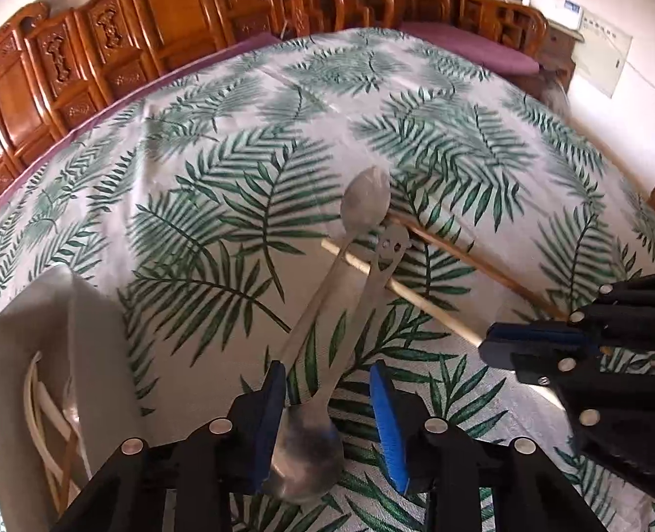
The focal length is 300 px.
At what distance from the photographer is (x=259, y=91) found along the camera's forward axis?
318 mm

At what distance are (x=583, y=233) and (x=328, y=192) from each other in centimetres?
20.6

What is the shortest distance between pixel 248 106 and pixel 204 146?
7.9 centimetres

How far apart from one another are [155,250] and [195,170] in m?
0.086

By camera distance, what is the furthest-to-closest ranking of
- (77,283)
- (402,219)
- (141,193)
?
(141,193), (402,219), (77,283)

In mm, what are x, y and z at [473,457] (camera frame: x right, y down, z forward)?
(37, 48, 58)

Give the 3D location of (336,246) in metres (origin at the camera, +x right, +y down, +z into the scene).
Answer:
(0.006, -0.012, 0.181)

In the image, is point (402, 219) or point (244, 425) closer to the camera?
point (244, 425)

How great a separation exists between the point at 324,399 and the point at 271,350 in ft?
0.122

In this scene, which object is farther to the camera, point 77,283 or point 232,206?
point 232,206

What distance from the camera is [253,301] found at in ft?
0.540

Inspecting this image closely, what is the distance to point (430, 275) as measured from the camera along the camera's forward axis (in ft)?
0.544

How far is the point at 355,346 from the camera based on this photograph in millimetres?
147

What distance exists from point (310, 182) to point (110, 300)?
162 mm

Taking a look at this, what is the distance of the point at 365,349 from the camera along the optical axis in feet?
0.477

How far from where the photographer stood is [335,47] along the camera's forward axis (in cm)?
40.6

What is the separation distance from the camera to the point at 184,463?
0.186 feet

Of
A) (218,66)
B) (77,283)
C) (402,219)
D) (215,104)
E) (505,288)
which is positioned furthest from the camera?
(218,66)

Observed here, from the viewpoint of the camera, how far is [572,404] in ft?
0.246

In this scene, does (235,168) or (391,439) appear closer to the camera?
(391,439)

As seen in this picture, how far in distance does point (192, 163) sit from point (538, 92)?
3.982ft

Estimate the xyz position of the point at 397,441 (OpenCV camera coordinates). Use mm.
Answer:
(20, 49, 72)

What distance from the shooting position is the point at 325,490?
10.6 cm
